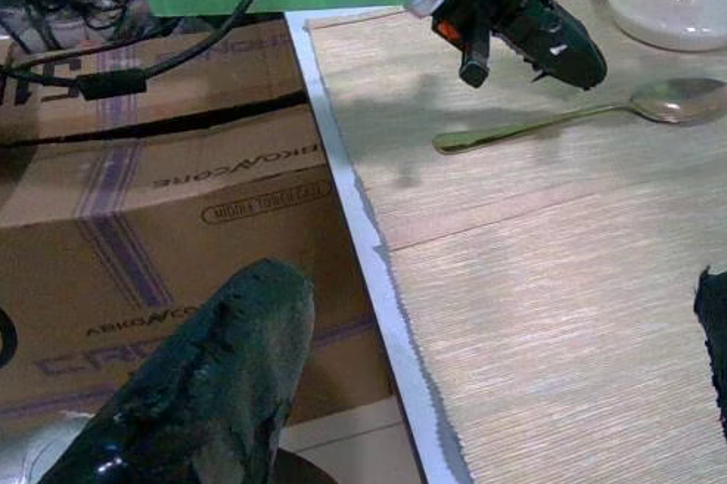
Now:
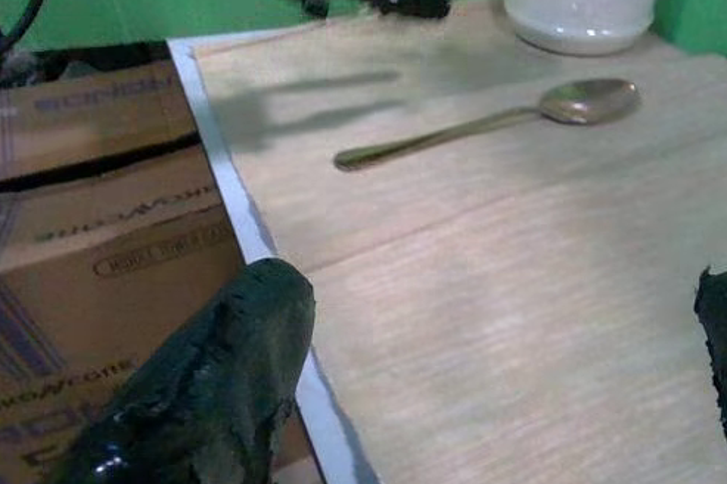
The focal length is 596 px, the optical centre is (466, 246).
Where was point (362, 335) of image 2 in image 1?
[450, 310]
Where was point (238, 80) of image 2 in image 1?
[347, 56]
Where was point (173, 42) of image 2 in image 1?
[290, 14]
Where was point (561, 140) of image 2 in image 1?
[650, 139]
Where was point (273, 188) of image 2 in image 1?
[377, 166]
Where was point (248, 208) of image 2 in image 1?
[354, 183]
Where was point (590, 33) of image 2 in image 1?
[691, 29]
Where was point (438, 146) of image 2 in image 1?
[530, 136]
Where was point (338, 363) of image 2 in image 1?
[428, 333]
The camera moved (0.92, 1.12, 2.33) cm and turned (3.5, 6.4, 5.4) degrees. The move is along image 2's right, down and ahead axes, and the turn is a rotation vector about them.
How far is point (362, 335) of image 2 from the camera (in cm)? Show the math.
In image 1: (450, 310)
Lens distortion: small
Corrected for the turn = (450, 310) rotated by (-3.5, -6.4, -5.4) degrees = (391, 352)
Disparity in x = 391 − 362 = 29 px
Pixels from centre = 391 − 466 = -75 px
Depth = (focal length × move right − pixels from centre × move ahead) / disparity = (596 × 0.92 − (-75) × 2.33) / 29 = (548.32 − (-174.75)) / 29 = 723.07 / 29 = 24.9 cm
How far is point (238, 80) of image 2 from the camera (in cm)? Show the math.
In image 1: (347, 56)
Lens distortion: small
Corrected for the turn = (347, 56) rotated by (-3.5, -6.4, -5.4) degrees = (263, 105)
Disparity in x = 263 − 238 = 25 px
Pixels from centre = 263 − 466 = -203 px
Depth = (focal length × move right − pixels from centre × move ahead) / disparity = (596 × 0.92 − (-203) × 2.33) / 25 = (548.32 − (-472.99)) / 25 = 1021.31 / 25 = 40.9 cm
